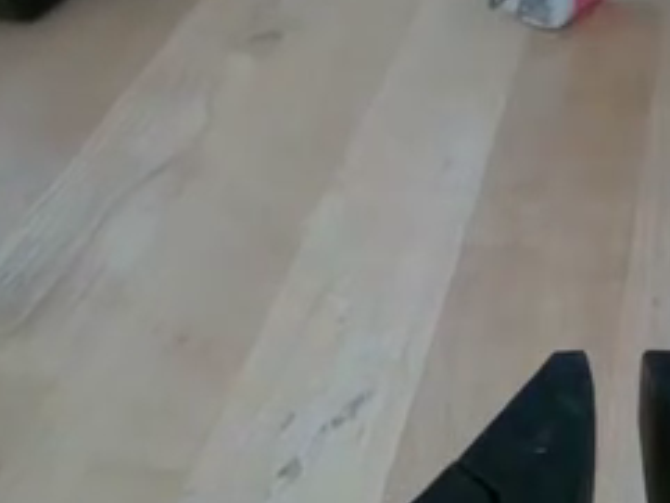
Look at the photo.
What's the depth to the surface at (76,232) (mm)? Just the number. 294
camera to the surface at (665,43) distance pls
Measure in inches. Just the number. 11.9
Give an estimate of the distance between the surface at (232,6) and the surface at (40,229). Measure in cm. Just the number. 13.0
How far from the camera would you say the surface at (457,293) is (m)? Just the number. 0.242
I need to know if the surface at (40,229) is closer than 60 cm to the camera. yes
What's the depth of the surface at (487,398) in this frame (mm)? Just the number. 216
